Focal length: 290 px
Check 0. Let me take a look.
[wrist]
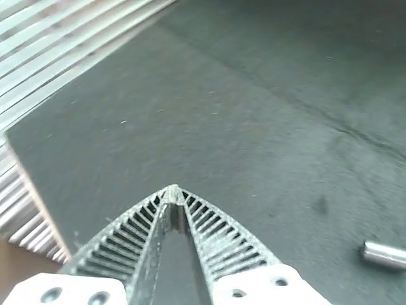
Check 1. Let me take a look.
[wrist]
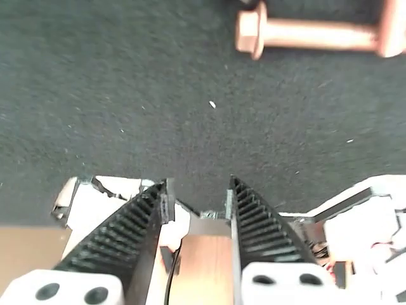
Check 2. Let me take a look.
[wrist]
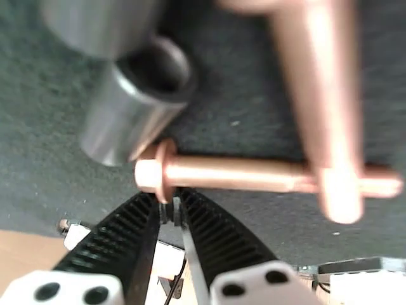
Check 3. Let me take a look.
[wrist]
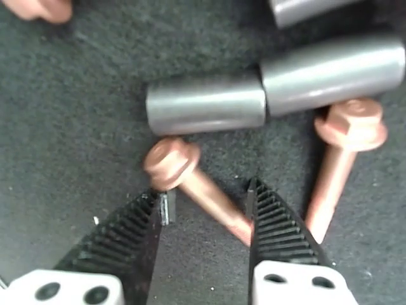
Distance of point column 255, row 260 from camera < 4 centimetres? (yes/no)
no

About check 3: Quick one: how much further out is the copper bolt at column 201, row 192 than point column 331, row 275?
roughly 5.4 centimetres

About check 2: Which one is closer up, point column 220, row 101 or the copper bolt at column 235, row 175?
point column 220, row 101

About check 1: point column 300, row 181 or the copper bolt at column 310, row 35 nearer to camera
the copper bolt at column 310, row 35

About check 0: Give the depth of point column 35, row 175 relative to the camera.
roughly 36.6 centimetres

